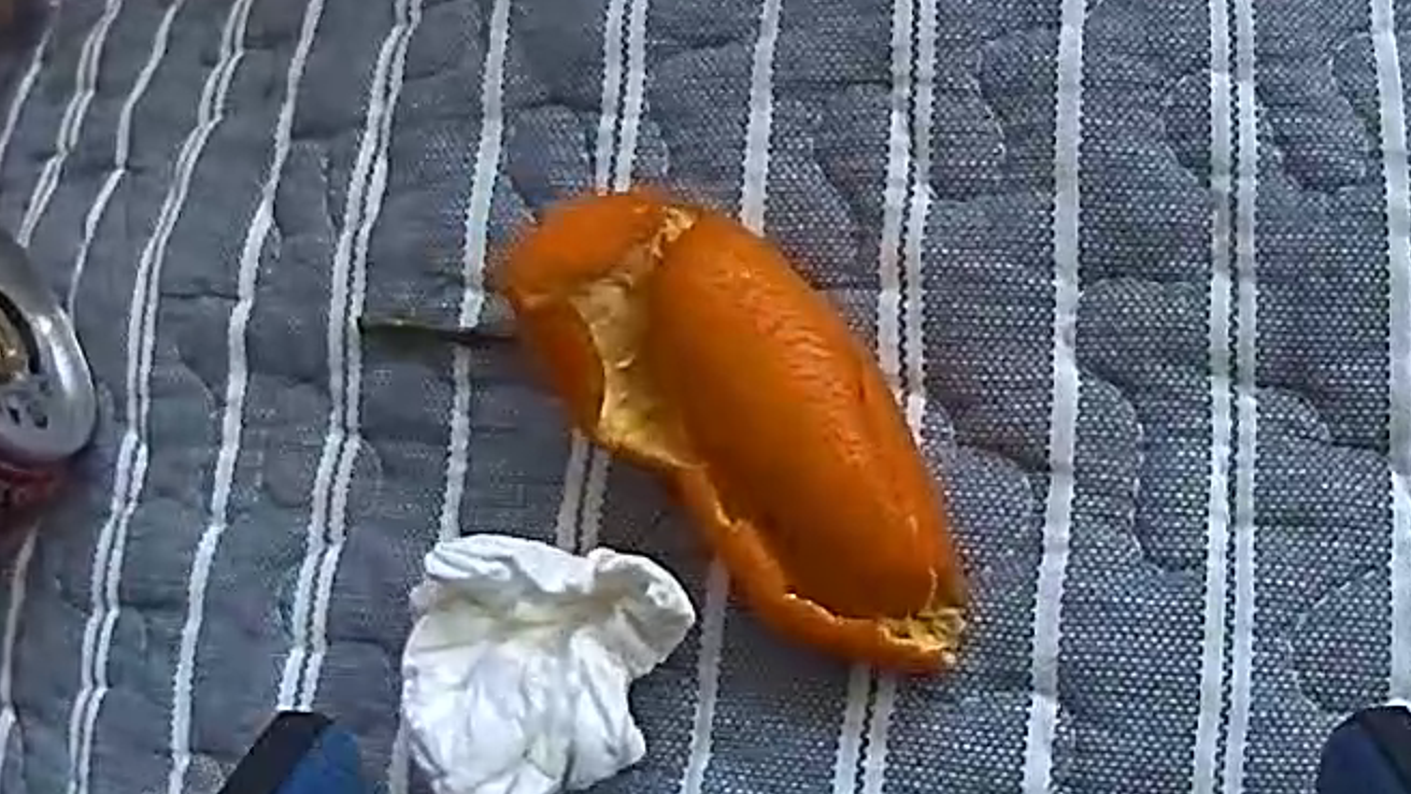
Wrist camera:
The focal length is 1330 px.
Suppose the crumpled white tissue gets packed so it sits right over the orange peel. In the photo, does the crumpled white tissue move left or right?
Right.
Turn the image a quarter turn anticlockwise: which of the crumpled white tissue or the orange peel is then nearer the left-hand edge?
The orange peel.
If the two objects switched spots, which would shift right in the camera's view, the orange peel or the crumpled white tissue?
The crumpled white tissue.
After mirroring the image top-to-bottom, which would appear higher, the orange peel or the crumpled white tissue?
The crumpled white tissue.
